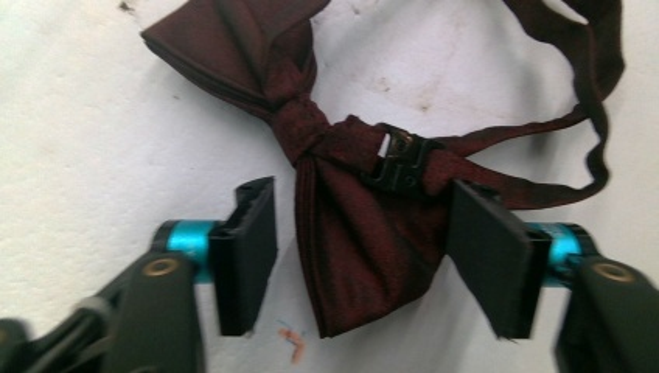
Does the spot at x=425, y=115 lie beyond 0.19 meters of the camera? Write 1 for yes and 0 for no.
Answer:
0
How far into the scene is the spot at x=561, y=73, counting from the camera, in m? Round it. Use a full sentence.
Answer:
The spot at x=561, y=73 appears at a camera distance of 0.13 meters.
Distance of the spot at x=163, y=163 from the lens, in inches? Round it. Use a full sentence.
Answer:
Along the camera's viewing axis, the spot at x=163, y=163 is 5 inches out.
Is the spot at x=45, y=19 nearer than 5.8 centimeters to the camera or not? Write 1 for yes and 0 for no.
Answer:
0
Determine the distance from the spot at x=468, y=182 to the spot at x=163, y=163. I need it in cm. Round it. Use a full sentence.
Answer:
The spot at x=468, y=182 and the spot at x=163, y=163 sit about 10 centimeters from each other.
